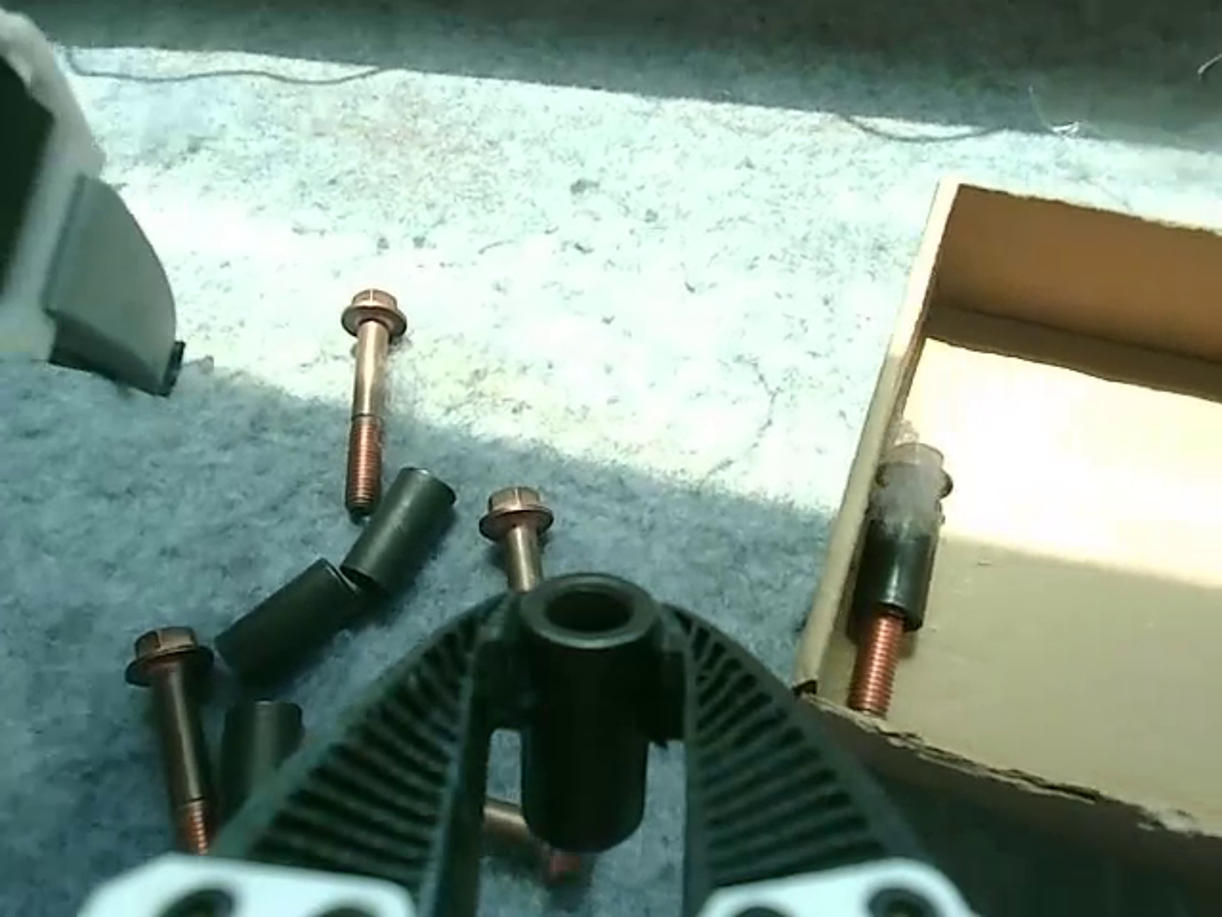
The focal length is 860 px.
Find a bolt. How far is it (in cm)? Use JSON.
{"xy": [172, 663], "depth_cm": 22.1}
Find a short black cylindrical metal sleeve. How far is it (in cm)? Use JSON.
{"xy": [401, 533], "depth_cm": 23.5}
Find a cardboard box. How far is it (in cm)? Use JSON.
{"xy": [1054, 358], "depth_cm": 26.4}
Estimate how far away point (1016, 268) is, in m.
0.255
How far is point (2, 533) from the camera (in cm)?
25.8
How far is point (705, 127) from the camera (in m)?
0.331
